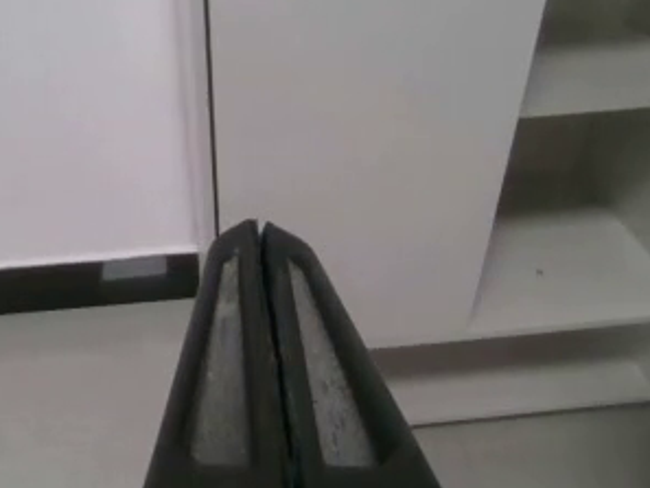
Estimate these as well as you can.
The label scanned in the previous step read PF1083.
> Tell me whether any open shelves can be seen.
Yes, there are open shelves on the right side.
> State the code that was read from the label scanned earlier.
PF1083
> At what distance from the camera does the cabinet at (379, 95) appear, in inches? Roughly is fine.
19
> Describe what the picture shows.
A closed black gripper with grey inset panels points toward a white cabinet with a flat panel and open shelves, standing on a pale floor beside a white wall with a dark baseboard.
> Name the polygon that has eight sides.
An octagon
> Depth comparison between the spot at (565, 75) and the spot at (248, 42): which is farther?
spot at (565, 75)
> Do you think the spot at (228, 187) or the spot at (134, 443) is closer to the camera?
spot at (228, 187)
